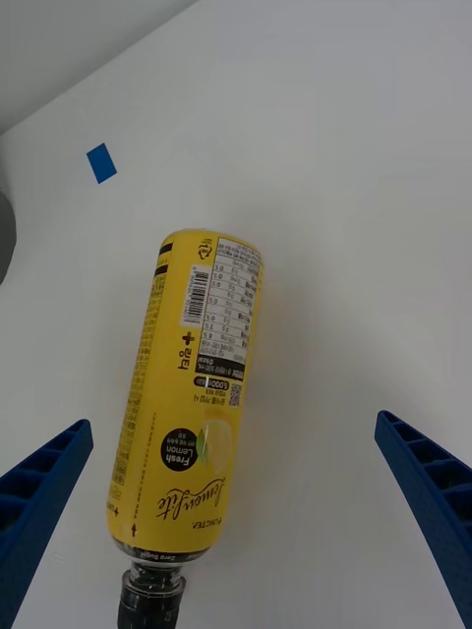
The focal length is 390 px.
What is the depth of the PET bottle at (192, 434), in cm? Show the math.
Real size ≈ 6.1 cm
Opposite edges: (122, 422), (236, 443)
Size in pixels = √((236 − 122)² + (443 − 422)²) = 116 px
Depth = focal length × real size ÷ size in pixels = 390 × 6.1 ÷ 116 = 20.5 cm
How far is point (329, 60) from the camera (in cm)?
29.5
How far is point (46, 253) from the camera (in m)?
0.317
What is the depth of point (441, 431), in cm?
21.1
